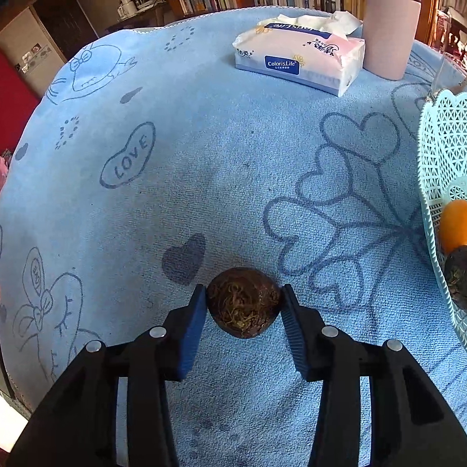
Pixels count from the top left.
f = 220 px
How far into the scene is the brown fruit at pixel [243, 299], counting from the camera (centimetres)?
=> The brown fruit at pixel [243, 299] sits about 10.8 centimetres away.
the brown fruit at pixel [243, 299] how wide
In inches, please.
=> Close to 1.6 inches.
